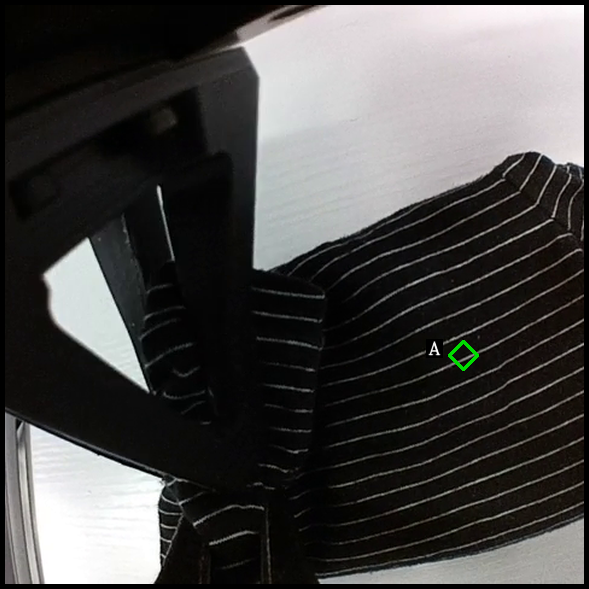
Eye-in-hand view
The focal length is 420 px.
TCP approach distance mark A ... 1.3 cm.
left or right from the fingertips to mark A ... Right.
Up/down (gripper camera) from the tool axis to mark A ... Up.
